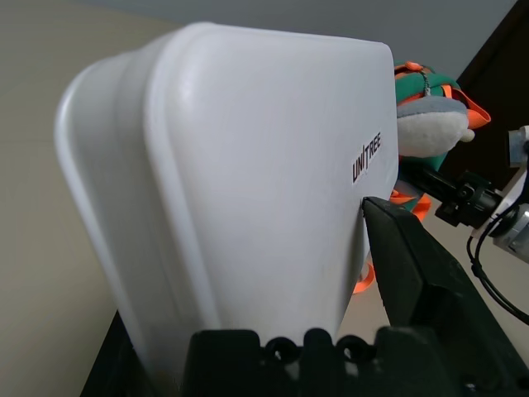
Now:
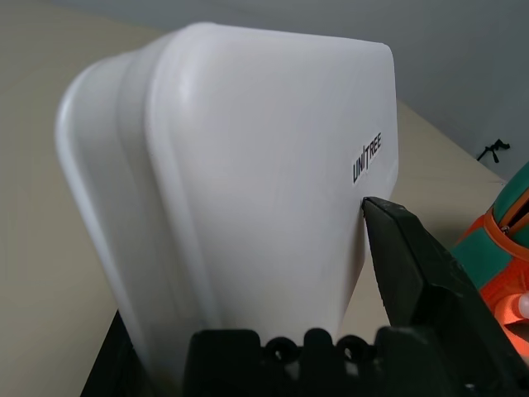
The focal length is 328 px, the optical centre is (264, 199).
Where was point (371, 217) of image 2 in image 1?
on the gripper
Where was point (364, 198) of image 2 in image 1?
on the gripper
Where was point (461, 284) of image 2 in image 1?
on the gripper
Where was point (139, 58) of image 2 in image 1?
on the gripper
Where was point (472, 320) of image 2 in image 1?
on the gripper
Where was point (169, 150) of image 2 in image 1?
moved
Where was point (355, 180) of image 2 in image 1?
moved
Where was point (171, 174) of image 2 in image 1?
moved
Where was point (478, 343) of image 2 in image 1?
on the gripper
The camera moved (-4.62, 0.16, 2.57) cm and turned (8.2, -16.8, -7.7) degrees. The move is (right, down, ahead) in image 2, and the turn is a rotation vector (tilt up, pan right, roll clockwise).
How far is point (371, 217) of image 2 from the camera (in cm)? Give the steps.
Same point in image 1: it moves with the camera, so can't triangulate
Depth ≈ 12.2 cm
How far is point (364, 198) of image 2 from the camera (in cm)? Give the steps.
Same point in image 1: it moves with the camera, so can't triangulate
Depth ≈ 13.6 cm
